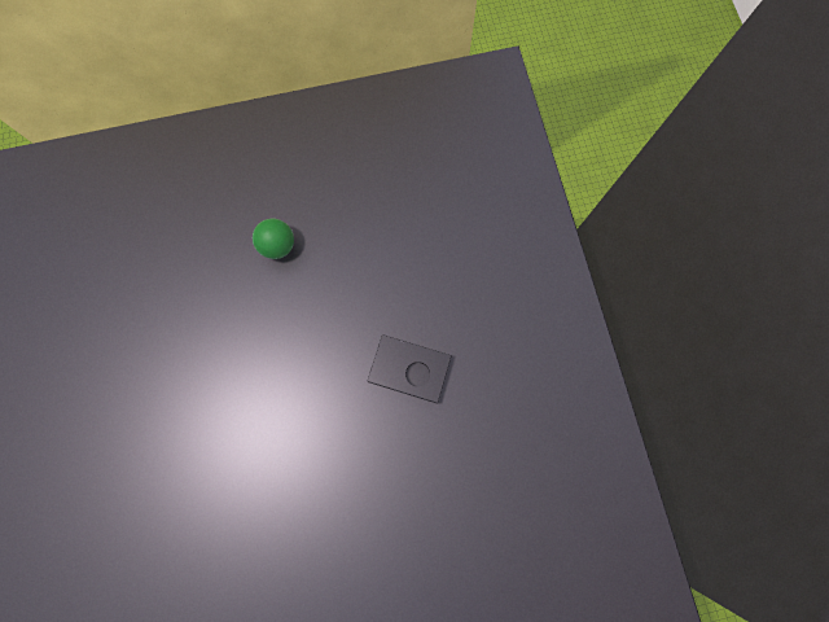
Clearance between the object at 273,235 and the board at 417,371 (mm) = 125 mm
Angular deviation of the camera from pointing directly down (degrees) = 13 deg
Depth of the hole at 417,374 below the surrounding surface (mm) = 8 mm
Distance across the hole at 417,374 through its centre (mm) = 23 mm
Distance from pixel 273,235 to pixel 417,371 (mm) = 189 mm
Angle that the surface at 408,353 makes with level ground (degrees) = 0 deg
